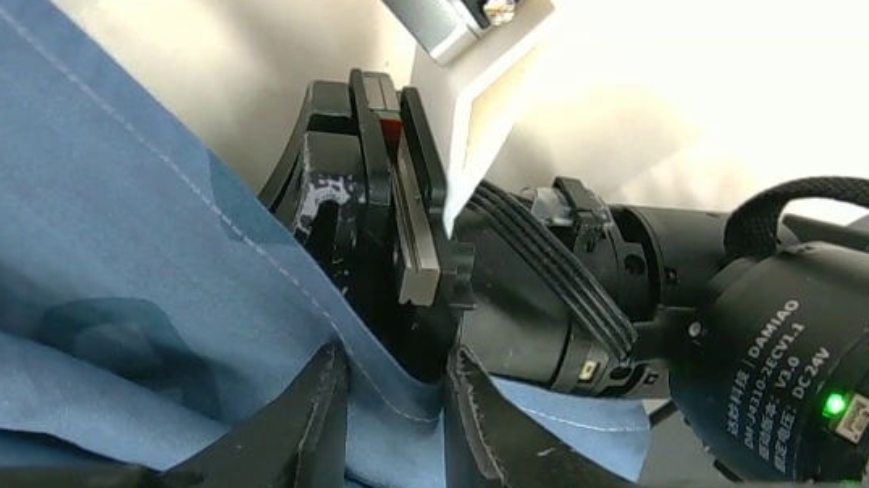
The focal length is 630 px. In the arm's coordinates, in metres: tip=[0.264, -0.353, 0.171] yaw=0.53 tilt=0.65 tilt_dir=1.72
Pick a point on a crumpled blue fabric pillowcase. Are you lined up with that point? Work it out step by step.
Crumpled blue fabric pillowcase: at (60, 246)
Spot straight below the gripper: (395, 360)
Offset right in the image: about -0.076 m
Offset up in the image: about 0.026 m
Image right, in the arm's axes = (cos(yaw), sin(yaw)) = (cos(0.53), sin(0.53)) = (0.863, 0.506)
Image up, in the arm's axes = (-sin(yaw), cos(yaw)) = (-0.506, 0.863)
Move = offset right * image right + offset up * image up = -0.076 * (0.863, 0.506) + 0.026 * (-0.506, 0.863) = (-0.079, -0.016) m
Goal = tip + move = (0.264, -0.353) + (-0.079, -0.016) = (0.185, -0.369) m
Length of the move = sqrt((-0.079)^2 + (-0.016)^2) = 0.081 m
Lined up (within 0.02 m)? 0.081 >= 0.02, so no
